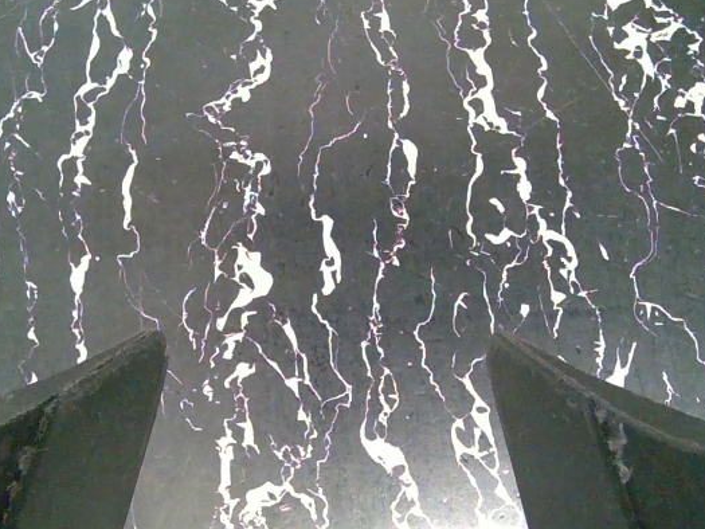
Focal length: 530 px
> Depth of the spot at pixel <312, 443> from the viewer?
0.324 m
> Can you estimate how far the spot at pixel <312, 443> is from the spot at pixel <317, 490>?
0.028 m
> Please report the distance between the lens and the spot at pixel <255, 474>.
0.324 m
> From this vantage point, how far off is the spot at pixel <156, 445>?
0.334 m
> From the spot at pixel <662, 138>, how far is the spot at pixel <324, 236>?
0.220 m
